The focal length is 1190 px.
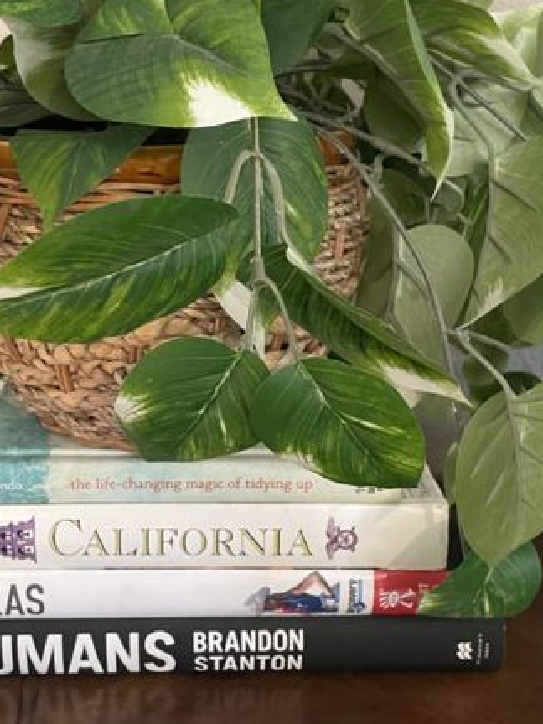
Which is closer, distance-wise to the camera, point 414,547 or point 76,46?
point 76,46

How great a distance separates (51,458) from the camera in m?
0.60

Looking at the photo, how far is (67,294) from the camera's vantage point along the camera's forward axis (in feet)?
1.35

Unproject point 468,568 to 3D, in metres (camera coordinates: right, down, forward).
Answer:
(0.09, 0.09, 0.55)

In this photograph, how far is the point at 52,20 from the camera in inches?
17.0

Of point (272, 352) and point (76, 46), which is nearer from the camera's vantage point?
point (76, 46)

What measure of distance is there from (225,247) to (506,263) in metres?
0.17

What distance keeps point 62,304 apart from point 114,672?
26cm

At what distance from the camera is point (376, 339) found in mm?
455

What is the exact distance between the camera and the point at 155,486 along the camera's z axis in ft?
1.95

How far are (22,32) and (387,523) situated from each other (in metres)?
0.29

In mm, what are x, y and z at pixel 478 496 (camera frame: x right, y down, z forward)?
(87, 57, 513)

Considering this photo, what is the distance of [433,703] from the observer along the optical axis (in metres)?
0.59

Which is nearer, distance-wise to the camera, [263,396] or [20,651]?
[263,396]

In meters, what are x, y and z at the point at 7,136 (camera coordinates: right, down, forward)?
(-0.13, -0.11, 0.57)

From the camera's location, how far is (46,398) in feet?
1.97

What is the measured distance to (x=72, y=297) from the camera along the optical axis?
41 cm

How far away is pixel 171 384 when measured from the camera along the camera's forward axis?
0.44 meters

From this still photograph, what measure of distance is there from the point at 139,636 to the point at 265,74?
0.31 m

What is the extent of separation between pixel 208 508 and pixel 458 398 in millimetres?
171

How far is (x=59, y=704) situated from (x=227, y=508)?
124mm
